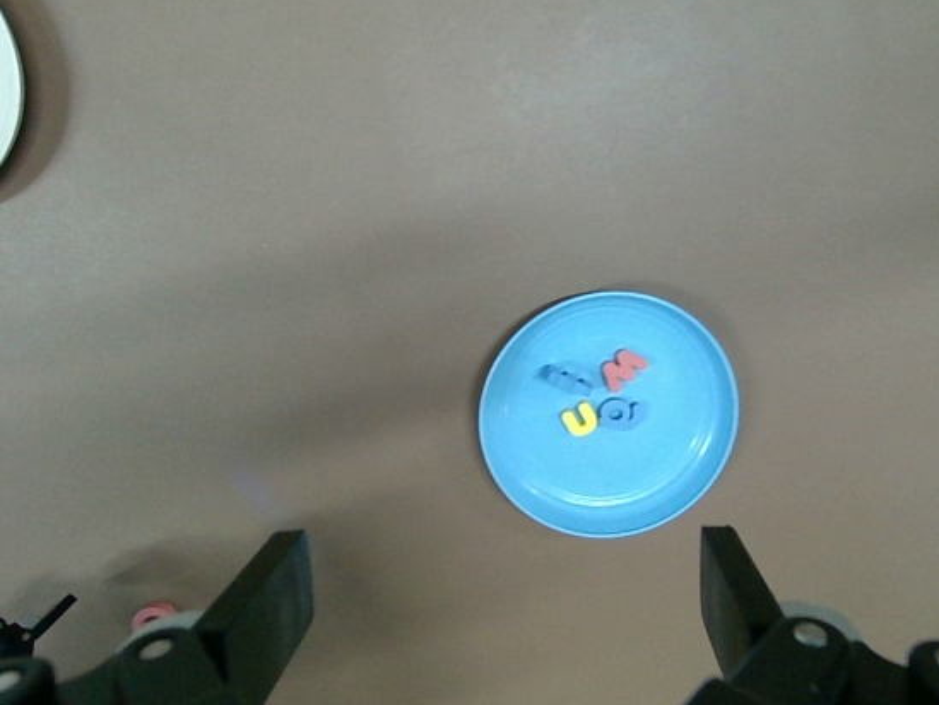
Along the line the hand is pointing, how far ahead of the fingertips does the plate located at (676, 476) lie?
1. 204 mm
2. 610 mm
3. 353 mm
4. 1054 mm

3.

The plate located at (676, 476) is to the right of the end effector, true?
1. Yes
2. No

1.

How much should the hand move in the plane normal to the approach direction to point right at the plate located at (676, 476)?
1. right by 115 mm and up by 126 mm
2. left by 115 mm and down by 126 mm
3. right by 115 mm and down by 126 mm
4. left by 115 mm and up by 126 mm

3.

